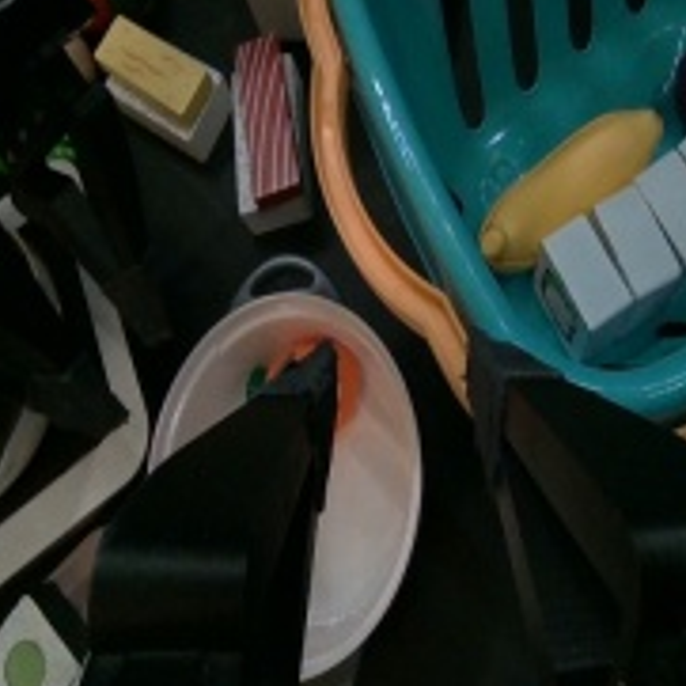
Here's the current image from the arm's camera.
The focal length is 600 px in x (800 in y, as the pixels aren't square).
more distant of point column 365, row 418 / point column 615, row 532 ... point column 365, row 418
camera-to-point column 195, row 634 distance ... 7 cm
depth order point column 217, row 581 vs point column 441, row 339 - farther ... point column 441, row 339
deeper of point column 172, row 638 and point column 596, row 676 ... point column 596, row 676
